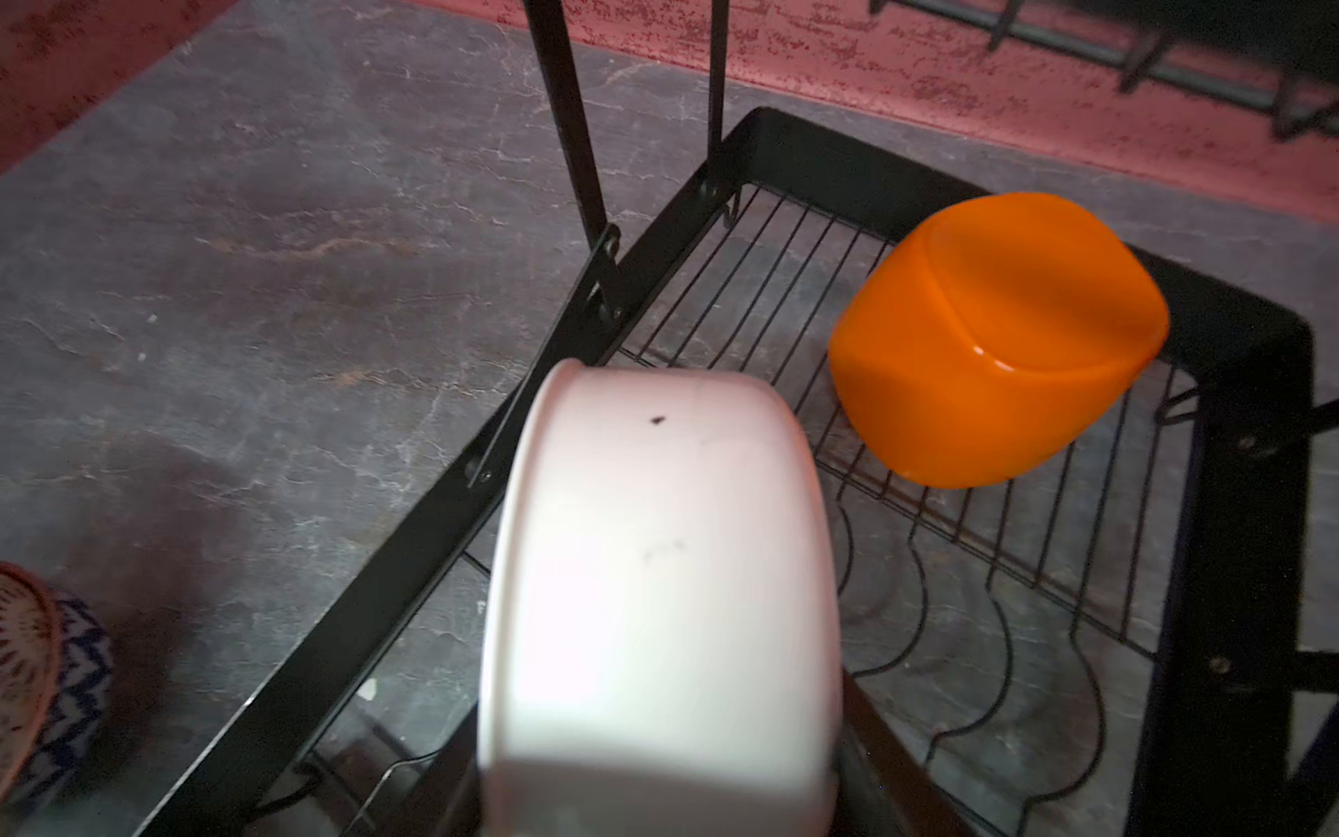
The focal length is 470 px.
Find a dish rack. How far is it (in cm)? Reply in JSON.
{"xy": [1076, 660], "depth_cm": 21.3}
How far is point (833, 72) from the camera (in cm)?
39.5
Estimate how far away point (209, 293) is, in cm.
32.7
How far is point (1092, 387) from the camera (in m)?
0.171
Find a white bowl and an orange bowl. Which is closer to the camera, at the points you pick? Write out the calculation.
White bowl: at (662, 687), depth ≈ 6.5 cm
Orange bowl: at (1006, 321), depth ≈ 17.7 cm
Comparison: 6.5 < 17.7
Answer: white bowl
